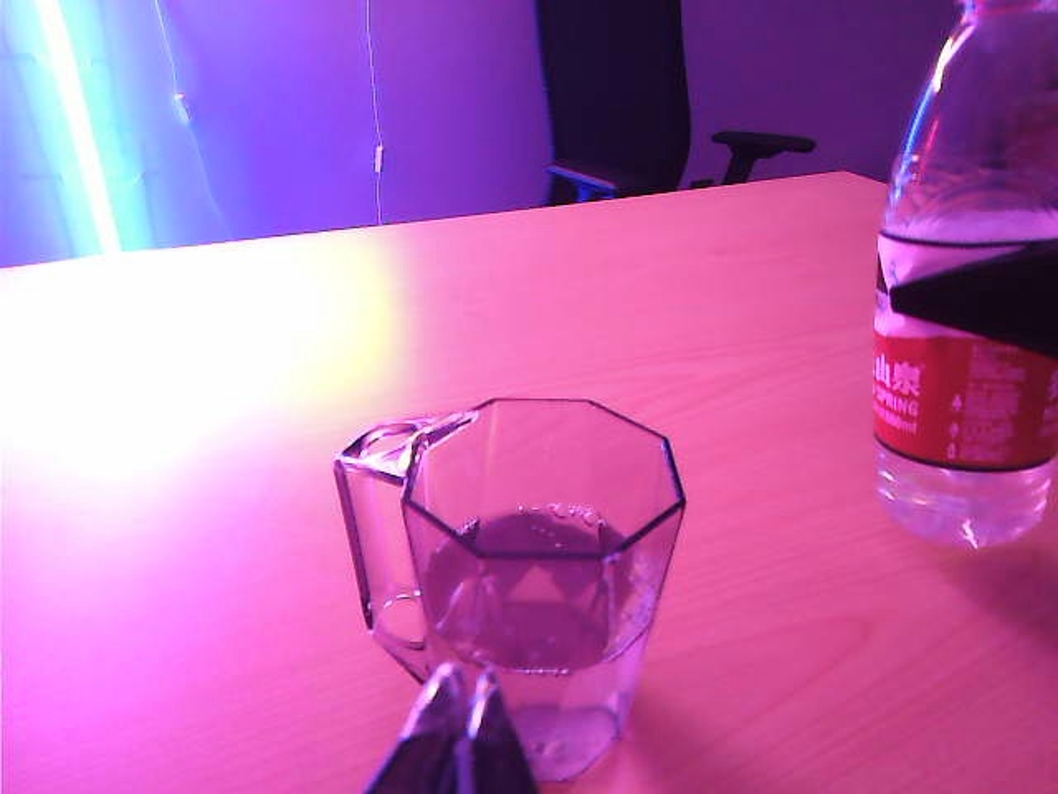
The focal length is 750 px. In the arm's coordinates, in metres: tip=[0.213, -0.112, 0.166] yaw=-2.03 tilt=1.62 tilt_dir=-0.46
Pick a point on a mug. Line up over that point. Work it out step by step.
Mug: pixel (539, 563)
Going straight down, the gripper lands: below the image
Error right in the image ~ 0.008 m
Error up in the image ~ 0.079 m
Image right, in the arm's axes = (cos(yaw), sin(yaw)) = (cos(-2.03), sin(-2.03)) = (-0.443, -0.896)
Image up, in the arm's axes = (-sin(yaw), cos(yaw)) = (0.896, -0.443)
Move = error right * image right + error up * image up = 0.008 * (-0.443, -0.896) + 0.079 * (0.896, -0.443) = (0.067, -0.042) m
Goal = tip + move = (0.213, -0.112) + (0.067, -0.042) = (0.280, -0.154) m
Distance to move = sqrt(0.067**2 + (-0.042)**2) = 0.079 m
Already lined up (within 0.02 m)? 0.079 >= 0.02, so no
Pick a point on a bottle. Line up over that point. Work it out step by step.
Bottle: pixel (967, 381)
Going straight down, the gripper lands: below the image
Error right in the image ~ 0.161 m
Error up in the image ~ 0.179 m
Image right, in the arm's axes = (cos(yaw), sin(yaw)) = (cos(-2.03), sin(-2.03)) = (-0.443, -0.896)
Image up, in the arm's axes = (-sin(yaw), cos(yaw)) = (0.896, -0.443)
Move = error right * image right + error up * image up = 0.161 * (-0.443, -0.896) + 0.179 * (0.896, -0.443) = (0.089, -0.224) m
Goal = tip + move = (0.213, -0.112) + (0.089, -0.224) = (0.302, -0.336) m
Distance to move = sqrt(0.089**2 + (-0.224)**2) = 0.241 m
Already lined up (within 0.02 m)? 0.241 >= 0.02, so no
